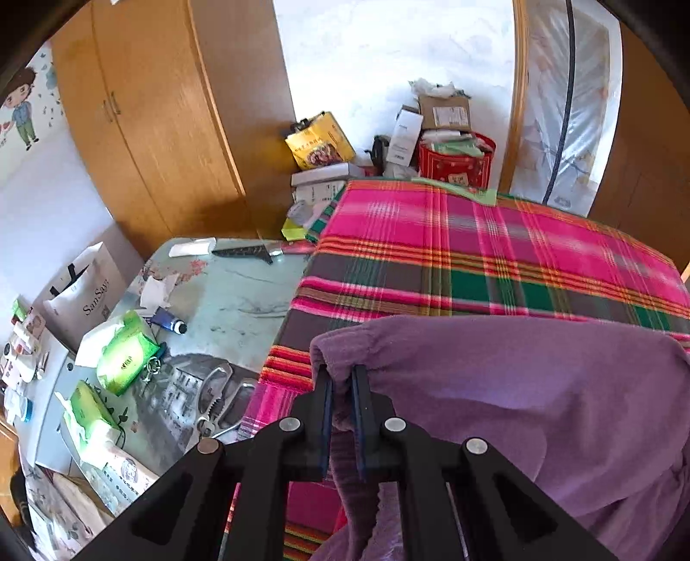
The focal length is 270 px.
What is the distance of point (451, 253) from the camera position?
0.26 metres

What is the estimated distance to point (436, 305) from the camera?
22.4cm

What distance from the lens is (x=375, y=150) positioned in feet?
3.29

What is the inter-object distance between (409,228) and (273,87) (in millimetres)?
932

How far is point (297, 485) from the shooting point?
0.15 meters

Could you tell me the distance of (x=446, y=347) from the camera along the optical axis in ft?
0.44

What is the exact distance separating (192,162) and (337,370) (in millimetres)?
835

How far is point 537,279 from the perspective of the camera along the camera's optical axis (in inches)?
8.97

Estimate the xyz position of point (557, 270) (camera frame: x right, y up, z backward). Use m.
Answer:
(0.251, 0.038, -0.232)

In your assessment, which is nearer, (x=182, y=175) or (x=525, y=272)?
(x=525, y=272)

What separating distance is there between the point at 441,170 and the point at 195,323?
89.3cm

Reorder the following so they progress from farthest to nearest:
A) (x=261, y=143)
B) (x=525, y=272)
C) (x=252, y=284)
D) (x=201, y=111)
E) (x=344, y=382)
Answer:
1. (x=261, y=143)
2. (x=201, y=111)
3. (x=252, y=284)
4. (x=525, y=272)
5. (x=344, y=382)

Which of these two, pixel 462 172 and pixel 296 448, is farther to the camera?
pixel 462 172

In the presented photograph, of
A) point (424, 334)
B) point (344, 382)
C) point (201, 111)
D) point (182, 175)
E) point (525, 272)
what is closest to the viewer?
point (344, 382)

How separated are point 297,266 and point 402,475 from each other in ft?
1.37

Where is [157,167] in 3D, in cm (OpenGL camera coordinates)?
(-62.5, 46.0, -64.5)

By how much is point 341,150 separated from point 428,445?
45.53 inches

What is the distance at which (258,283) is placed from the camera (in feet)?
1.45

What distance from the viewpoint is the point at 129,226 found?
90.2 cm

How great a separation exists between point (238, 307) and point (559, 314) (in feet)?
1.45

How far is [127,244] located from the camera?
985 millimetres

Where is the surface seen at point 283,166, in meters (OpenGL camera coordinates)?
(-0.242, 0.561, -0.968)

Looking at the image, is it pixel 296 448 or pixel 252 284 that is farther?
pixel 252 284
